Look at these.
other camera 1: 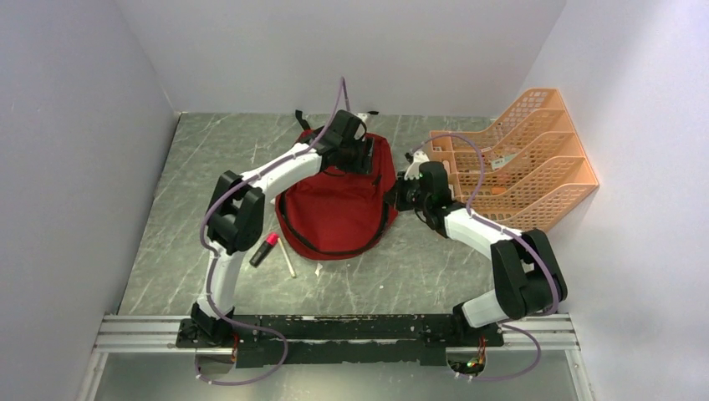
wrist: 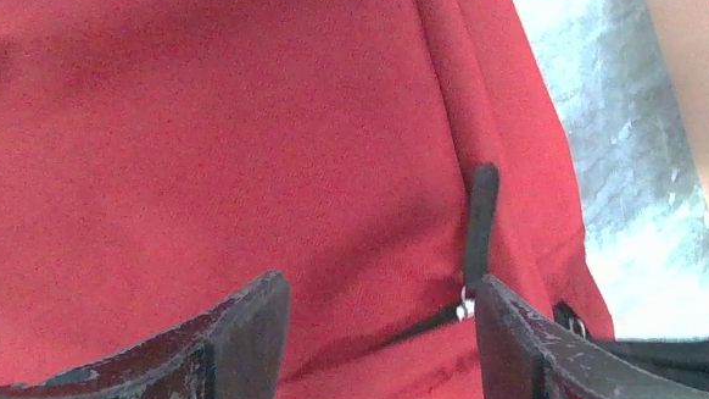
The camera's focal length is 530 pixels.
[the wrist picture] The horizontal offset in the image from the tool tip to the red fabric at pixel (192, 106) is 6.0 centimetres left.
